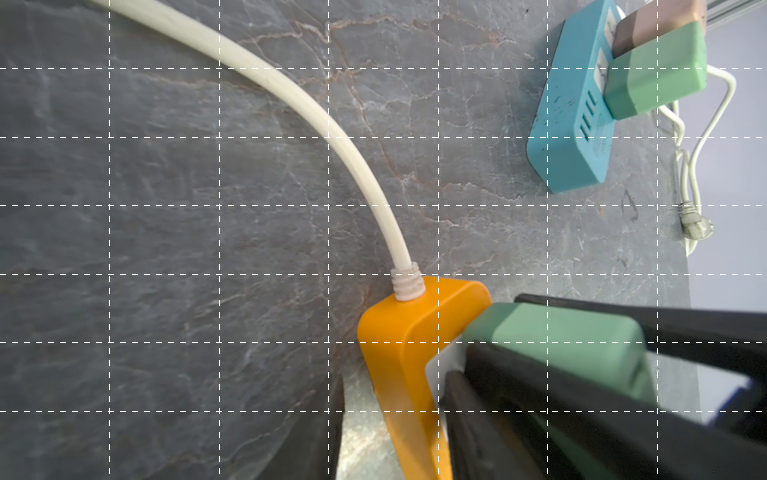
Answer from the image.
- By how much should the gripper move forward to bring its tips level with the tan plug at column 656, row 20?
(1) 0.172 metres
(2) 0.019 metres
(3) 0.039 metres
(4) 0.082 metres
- 1
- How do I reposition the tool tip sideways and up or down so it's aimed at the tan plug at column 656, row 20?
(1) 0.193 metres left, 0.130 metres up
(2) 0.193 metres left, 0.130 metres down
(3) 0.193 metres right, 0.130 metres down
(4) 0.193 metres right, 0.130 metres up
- 4
